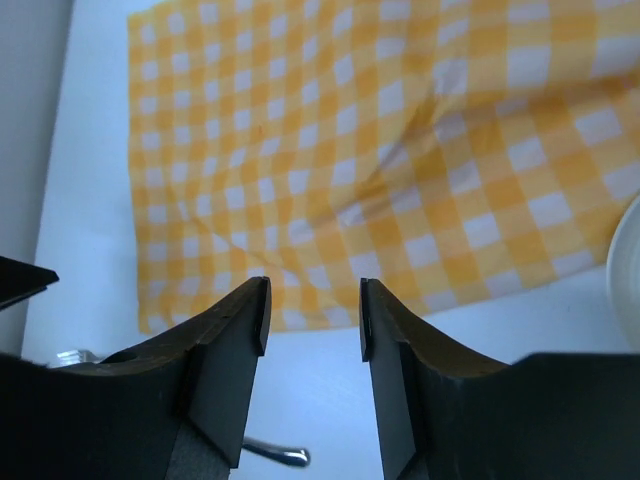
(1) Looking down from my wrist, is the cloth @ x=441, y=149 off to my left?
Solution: No
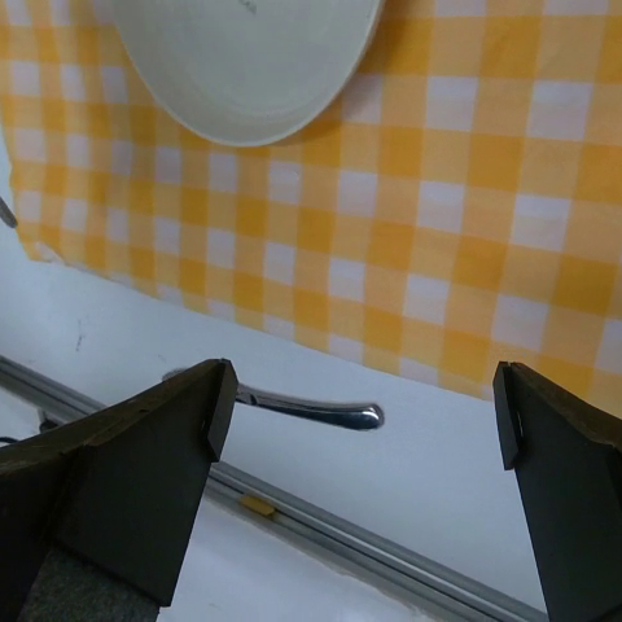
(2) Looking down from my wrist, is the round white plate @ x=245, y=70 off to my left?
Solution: Yes
